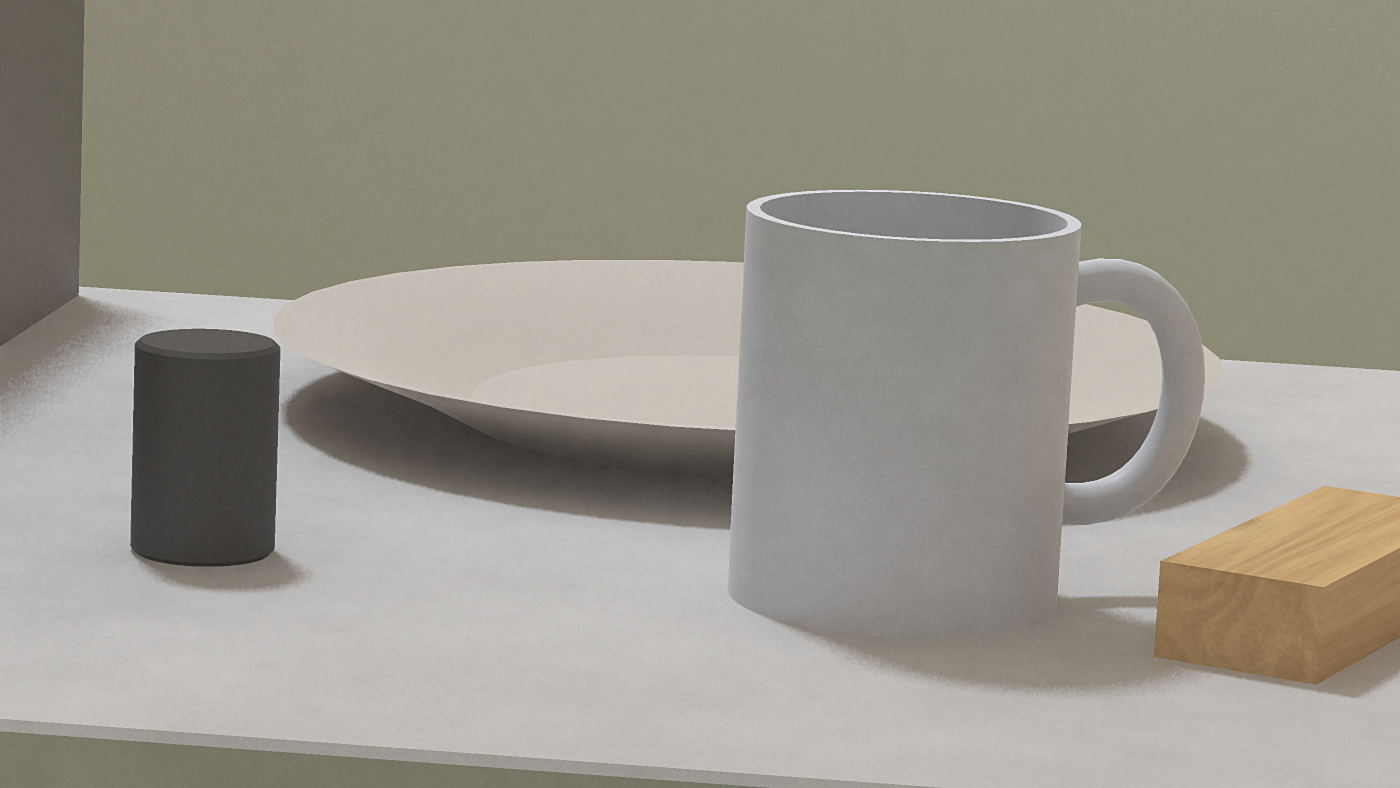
real distance point 1062,134 to point 747,93:
29 cm
point 993,561 z-depth:
96 cm
the block at 1287,589 vs point 1070,468 farther:
point 1070,468
camera depth of the cylinder at 205,447:
99 cm
Euclidean the mug at 926,410–the block at 1287,589:
9 cm
camera distance difference point 1062,134 vs point 879,274:
280 cm
